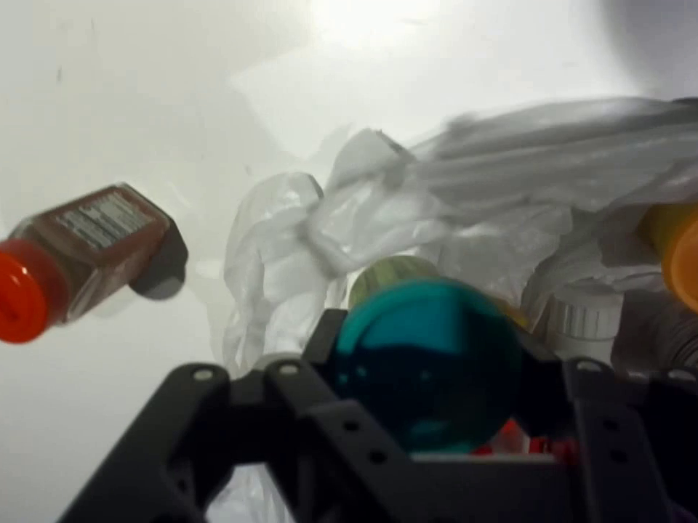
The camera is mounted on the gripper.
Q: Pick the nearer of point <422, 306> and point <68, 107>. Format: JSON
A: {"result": "point <422, 306>"}
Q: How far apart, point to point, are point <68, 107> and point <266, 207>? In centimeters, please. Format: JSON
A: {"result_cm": 14.0}
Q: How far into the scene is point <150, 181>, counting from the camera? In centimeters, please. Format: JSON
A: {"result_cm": 30.9}
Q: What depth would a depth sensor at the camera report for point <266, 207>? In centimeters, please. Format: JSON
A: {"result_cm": 26.8}
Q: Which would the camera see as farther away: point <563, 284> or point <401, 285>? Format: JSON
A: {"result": "point <563, 284>"}
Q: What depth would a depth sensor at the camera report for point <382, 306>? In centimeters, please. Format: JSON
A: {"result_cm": 15.1}
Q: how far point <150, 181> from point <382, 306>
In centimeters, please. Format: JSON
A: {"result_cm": 21.1}
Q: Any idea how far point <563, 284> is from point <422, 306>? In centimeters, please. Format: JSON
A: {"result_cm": 15.7}
